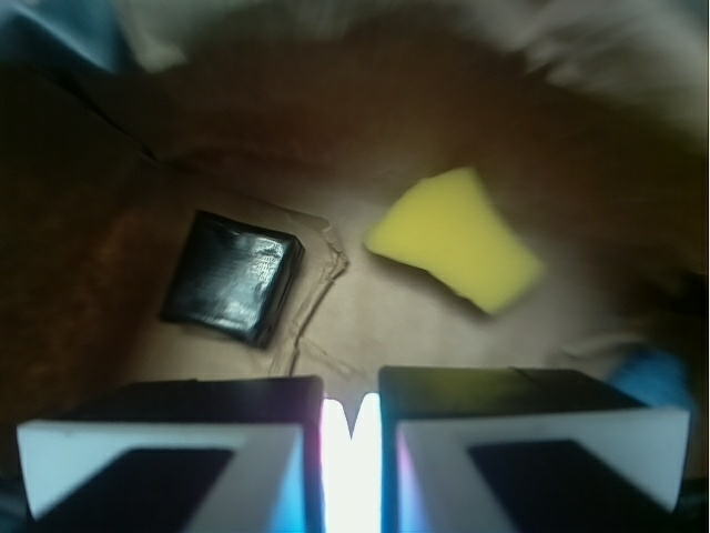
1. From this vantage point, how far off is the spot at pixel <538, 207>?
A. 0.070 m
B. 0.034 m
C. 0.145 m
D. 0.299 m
C. 0.145 m
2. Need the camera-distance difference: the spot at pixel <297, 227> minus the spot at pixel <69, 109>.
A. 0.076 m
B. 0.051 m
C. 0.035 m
B. 0.051 m
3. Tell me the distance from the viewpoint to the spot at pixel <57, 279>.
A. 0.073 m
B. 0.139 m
B. 0.139 m
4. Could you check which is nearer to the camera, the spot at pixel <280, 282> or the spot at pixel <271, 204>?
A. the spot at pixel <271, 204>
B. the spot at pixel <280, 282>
B. the spot at pixel <280, 282>
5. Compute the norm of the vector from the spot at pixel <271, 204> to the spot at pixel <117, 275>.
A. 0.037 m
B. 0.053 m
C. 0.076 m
C. 0.076 m
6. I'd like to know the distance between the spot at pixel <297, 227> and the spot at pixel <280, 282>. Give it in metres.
0.033 m
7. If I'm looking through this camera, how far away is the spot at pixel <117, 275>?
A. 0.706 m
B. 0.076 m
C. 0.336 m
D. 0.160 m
D. 0.160 m
